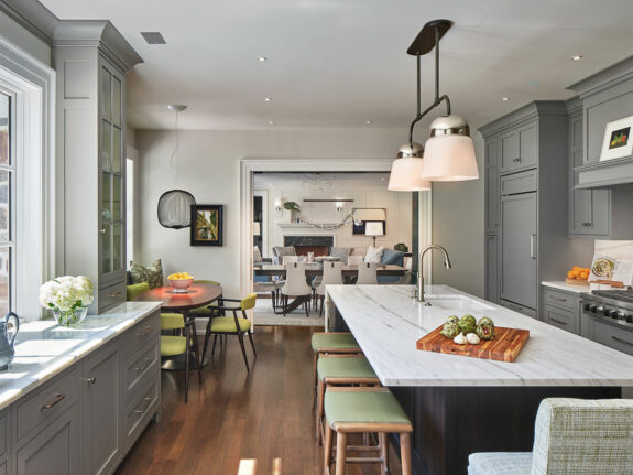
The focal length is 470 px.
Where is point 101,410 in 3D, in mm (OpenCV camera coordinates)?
(-1069, 857, 2327)

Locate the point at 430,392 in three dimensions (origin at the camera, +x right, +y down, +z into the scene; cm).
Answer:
(53, 72, 227)

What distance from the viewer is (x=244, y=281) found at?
612 cm

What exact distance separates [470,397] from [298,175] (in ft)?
29.8

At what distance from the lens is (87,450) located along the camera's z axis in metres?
2.16

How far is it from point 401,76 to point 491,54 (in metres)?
0.75

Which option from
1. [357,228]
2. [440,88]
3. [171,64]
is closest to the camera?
[171,64]

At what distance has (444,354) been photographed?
2.04 meters

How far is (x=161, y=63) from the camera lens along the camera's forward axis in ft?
11.4

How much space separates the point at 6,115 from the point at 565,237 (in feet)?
15.5

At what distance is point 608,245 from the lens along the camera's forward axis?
457cm

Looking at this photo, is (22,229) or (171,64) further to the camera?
(171,64)

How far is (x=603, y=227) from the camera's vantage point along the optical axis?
4201 millimetres

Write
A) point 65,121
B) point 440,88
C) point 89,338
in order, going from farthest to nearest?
1. point 440,88
2. point 65,121
3. point 89,338

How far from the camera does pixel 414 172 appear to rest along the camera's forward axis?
3.05 metres

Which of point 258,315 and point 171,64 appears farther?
point 258,315

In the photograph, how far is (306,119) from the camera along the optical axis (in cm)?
553

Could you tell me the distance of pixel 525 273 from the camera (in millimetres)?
4901

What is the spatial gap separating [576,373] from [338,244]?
9272 mm

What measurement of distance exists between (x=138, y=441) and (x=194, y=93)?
2.96 meters

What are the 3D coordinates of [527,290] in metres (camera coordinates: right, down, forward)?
(2.11, 0.52, 4.87)

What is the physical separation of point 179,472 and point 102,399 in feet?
2.19

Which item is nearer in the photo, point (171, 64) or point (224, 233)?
point (171, 64)
